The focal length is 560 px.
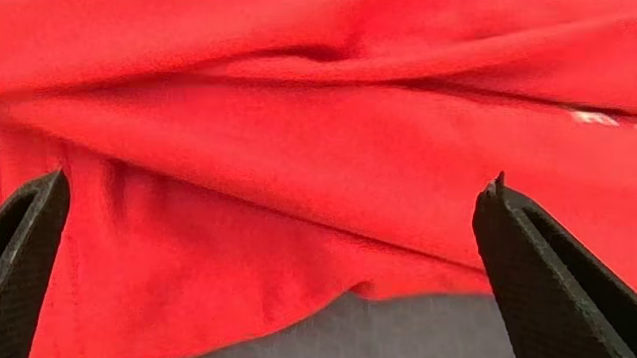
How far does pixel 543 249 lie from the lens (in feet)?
0.345

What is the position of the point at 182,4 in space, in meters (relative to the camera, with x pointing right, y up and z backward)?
(-0.048, 0.061, -0.194)

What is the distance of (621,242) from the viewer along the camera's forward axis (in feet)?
0.696

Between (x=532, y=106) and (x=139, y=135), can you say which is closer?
(x=139, y=135)

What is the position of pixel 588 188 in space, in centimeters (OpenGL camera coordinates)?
(9.3, -0.4, -21.4)

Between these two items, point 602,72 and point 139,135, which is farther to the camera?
point 602,72

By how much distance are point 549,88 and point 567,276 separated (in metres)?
0.139

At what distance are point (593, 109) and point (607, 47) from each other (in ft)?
0.074

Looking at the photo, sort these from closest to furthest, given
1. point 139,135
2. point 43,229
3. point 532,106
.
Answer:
point 43,229 → point 139,135 → point 532,106

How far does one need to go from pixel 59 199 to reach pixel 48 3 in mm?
102

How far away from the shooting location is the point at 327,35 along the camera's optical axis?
0.201 metres

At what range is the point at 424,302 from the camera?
195 mm

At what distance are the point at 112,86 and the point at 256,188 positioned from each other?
0.197 feet

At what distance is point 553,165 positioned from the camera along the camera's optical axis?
212 mm

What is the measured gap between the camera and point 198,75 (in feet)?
0.628

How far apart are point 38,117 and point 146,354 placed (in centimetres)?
8.4

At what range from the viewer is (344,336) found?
0.187 meters

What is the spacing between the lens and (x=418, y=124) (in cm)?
20.3

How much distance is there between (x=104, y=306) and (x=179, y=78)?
8.2 cm

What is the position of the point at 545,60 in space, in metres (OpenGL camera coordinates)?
(0.079, 0.042, -0.218)

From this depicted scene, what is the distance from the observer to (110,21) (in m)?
0.187

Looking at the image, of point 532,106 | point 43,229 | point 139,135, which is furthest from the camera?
point 532,106
